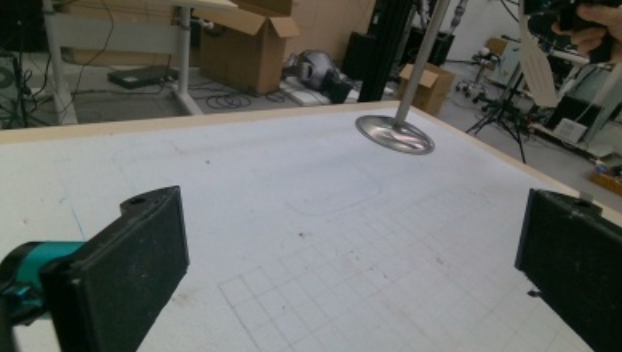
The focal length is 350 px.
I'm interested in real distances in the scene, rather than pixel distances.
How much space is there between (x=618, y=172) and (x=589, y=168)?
0.23m

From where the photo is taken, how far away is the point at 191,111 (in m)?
1.89

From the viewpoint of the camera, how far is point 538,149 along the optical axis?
2.99m

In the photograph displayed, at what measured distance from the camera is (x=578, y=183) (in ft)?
8.23

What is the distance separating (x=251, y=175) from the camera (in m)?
0.42

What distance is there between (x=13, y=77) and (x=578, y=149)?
405.6cm

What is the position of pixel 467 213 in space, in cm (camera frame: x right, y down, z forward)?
(20.8, 5.0, 45.5)

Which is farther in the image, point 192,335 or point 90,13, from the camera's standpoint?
point 90,13

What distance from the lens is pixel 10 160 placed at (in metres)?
0.34

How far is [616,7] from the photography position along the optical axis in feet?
1.52

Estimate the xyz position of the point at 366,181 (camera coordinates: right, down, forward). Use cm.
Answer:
(7.5, 0.8, 46.6)

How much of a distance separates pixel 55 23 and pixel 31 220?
1.73 meters

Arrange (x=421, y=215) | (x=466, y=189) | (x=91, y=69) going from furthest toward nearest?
(x=91, y=69)
(x=466, y=189)
(x=421, y=215)

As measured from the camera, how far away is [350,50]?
336.8 centimetres

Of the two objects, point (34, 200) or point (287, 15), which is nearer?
point (34, 200)

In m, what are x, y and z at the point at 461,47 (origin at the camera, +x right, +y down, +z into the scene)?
(1.858, -1.590, 4.266)

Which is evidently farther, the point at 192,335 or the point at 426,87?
the point at 426,87

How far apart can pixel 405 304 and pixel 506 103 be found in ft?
10.91

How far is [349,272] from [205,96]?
2.19m

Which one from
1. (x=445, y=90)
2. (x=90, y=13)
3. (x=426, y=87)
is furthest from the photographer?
(x=445, y=90)

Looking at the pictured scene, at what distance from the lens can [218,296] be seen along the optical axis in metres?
0.26

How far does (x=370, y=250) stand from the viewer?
0.35 metres

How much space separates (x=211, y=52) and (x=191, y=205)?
7.874 ft
